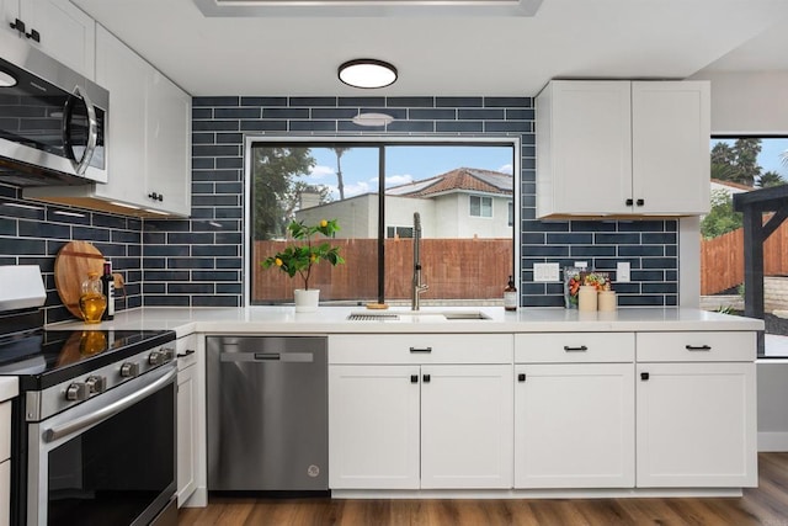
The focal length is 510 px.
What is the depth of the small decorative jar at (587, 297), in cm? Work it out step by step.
Edge pixels: (587, 285), (587, 312)
Real size ≈ 14.8 cm
Apparent size = 312 − 285 = 27 px
Distance from the camera = focal length × real size / apparent size = 510 × 14.8 / 27 = 279.6 cm
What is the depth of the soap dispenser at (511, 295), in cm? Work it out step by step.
Edge pixels: (510, 275), (510, 311)
Real size ≈ 20.2 cm
Apparent size = 311 − 275 = 36 px
Distance from the camera = focal length × real size / apparent size = 510 × 20.2 / 36 = 286.2 cm
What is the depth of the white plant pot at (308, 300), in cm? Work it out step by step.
Edge pixels: (293, 299), (319, 299)
Real size ≈ 14.0 cm
Apparent size = 319 − 293 = 26 px
Distance from the camera = focal length × real size / apparent size = 510 × 14.0 / 26 = 274.6 cm
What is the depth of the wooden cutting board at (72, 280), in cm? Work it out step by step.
Edge pixels: (93, 244), (65, 307)
Real size ≈ 32.1 cm
Apparent size = √((93 − 65)² + (307 − 244)²) = 69 px
Distance from the camera = focal length × real size / apparent size = 510 × 32.1 / 69 = 237.3 cm
